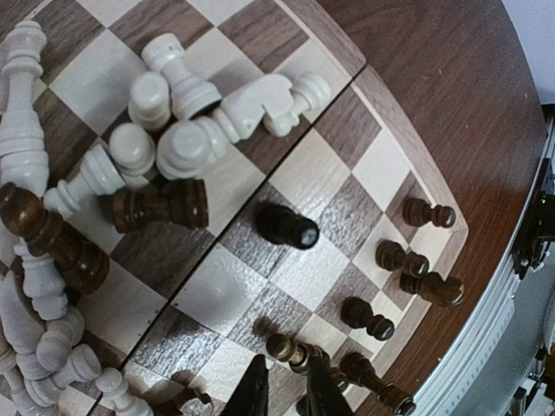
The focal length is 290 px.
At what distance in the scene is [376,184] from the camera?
5.48 inches

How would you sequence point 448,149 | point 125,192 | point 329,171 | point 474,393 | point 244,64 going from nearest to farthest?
point 125,192
point 244,64
point 329,171
point 448,149
point 474,393

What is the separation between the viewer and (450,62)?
0.655 feet

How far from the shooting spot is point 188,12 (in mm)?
92

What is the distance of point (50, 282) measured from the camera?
7.0 cm

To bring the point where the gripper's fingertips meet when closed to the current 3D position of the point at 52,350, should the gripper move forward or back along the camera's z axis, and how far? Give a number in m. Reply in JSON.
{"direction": "back", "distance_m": 0.030}

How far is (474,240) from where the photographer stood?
0.24 meters

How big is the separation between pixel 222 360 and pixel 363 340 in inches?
3.16

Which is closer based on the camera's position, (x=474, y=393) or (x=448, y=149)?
(x=448, y=149)

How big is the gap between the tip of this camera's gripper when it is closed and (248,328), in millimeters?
31

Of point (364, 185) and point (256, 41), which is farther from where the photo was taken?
point (364, 185)

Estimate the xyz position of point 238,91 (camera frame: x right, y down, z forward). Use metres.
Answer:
(-0.015, -0.041, 0.089)

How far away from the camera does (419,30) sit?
0.18 meters

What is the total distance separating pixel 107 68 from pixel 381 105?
0.12 m

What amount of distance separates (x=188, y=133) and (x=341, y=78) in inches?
3.57

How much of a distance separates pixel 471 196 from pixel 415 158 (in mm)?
121

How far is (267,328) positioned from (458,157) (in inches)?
7.92

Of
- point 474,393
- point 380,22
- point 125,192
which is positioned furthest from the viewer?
point 474,393

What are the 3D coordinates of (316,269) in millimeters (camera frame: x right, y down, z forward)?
(14, 24, 130)

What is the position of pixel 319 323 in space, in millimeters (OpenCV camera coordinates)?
(16, 52, 135)

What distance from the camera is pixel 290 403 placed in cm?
13.5

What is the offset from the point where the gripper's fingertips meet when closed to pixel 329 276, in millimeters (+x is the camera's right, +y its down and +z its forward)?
(19, -25, 40)

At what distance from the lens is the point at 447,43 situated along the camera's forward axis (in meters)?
0.20

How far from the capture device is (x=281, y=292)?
0.12 meters

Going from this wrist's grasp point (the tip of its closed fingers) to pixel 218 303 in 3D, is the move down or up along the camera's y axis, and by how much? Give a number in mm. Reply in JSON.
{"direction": "up", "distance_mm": 18}

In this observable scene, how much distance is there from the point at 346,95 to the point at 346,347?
0.423 ft

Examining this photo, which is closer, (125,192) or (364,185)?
(125,192)
